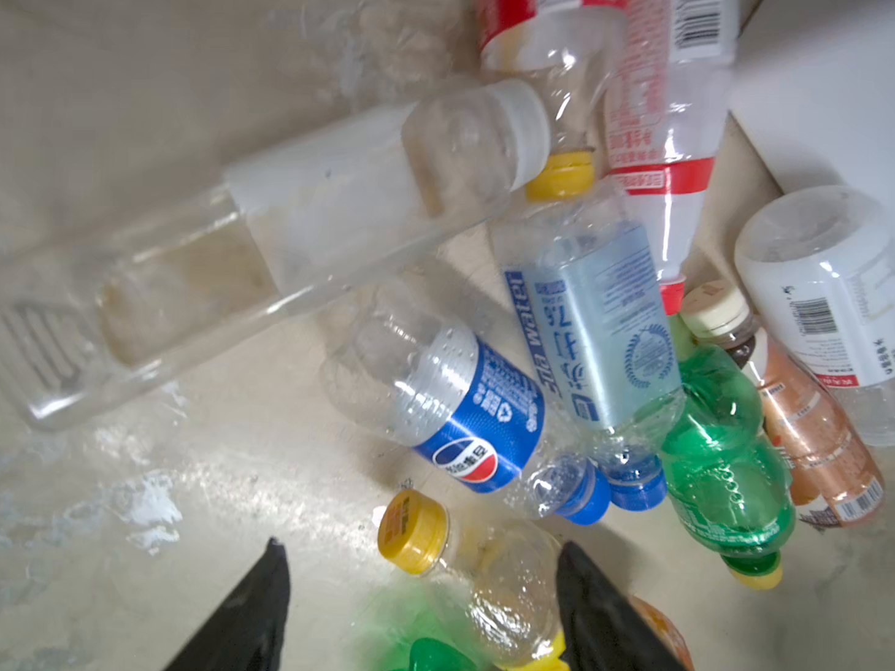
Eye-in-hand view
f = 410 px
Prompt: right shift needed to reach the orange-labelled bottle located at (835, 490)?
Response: Yep.

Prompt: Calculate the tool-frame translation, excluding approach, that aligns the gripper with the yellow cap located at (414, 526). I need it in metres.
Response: Go 0.005 metres left and 0.061 metres down.

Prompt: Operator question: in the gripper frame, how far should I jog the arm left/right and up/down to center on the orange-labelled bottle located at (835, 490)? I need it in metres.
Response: You'd move 0.242 metres right and 0.102 metres down.

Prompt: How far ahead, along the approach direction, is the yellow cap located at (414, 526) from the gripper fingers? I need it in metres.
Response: 0.058 metres more.

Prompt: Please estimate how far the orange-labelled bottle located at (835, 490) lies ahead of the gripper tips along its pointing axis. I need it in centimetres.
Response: 11.4 centimetres in the pointing direction.

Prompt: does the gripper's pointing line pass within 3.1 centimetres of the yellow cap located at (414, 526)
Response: Nope.

